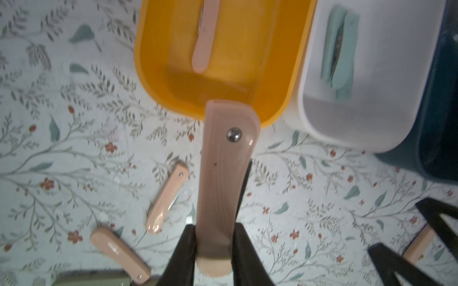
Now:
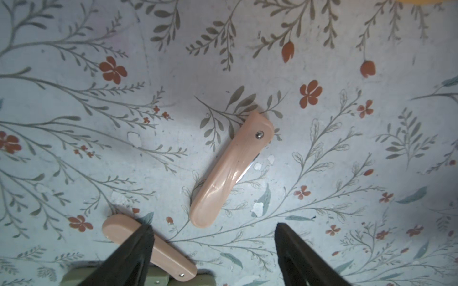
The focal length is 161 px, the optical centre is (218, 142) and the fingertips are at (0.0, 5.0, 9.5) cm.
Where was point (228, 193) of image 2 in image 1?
[169, 210]
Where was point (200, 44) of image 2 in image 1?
[151, 136]
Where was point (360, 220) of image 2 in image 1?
[256, 227]
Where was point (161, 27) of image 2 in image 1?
[134, 130]
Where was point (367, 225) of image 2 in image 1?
[262, 231]
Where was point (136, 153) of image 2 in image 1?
[117, 187]
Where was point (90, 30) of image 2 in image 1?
[103, 132]
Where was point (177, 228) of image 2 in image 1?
[138, 238]
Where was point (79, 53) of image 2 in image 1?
[96, 140]
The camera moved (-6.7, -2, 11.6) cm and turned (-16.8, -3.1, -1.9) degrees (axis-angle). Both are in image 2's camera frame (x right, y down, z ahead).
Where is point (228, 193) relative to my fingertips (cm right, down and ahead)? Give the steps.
Same point in image 1: (169, 210)
Lens distortion: small
Without the rotation = (169, 210) rotated by (16.8, 3.1, 1.9) degrees = (180, 157)
Parallax in x = 180 - 228 = -48 px
Pixels from centre = 180 - 218 = -38 px
Depth = (focal length × move right - pixels from centre × move ahead) / parallax = (161 × (-6.7) - (-38) × 11.6) / (-48) = (-1078.7 - (-440.8)) / (-48) = -637.9 / (-48) = 13.3 cm
Right of the camera ≈ 0.9 cm
Down from the camera ≈ 4.0 cm
Offset = (right, down, depth) - fingertips = (0.9, 4.0, 13.3) - (0.0, 5.0, 9.5) = (0.9, -1.0, 3.8) cm
Between the fingers? no
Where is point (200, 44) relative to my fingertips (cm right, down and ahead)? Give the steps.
Same point in image 1: (151, 136)
Lens distortion: small
Without the rotation = (151, 136) rotated by (16.8, 3.1, 1.9) degrees = (159, 85)
Parallax in x = 159 - 200 = -41 px
Pixels from centre = 159 - 218 = -59 px
Depth = (focal length × move right - pixels from centre × move ahead) / parallax = (161 × (-6.7) - (-59) × 11.6) / (-41) = (-1078.7 - (-684.4)) / (-41) = -394.3 / (-41) = 9.6 cm
Right of the camera ≈ -1.1 cm
Down from the camera ≈ -5.5 cm
Offset = (right, down, depth) - fingertips = (-1.1, -5.5, 9.6) - (0.0, 5.0, 9.5) = (-1.1, -10.5, 0.1) cm
Between the fingers? no
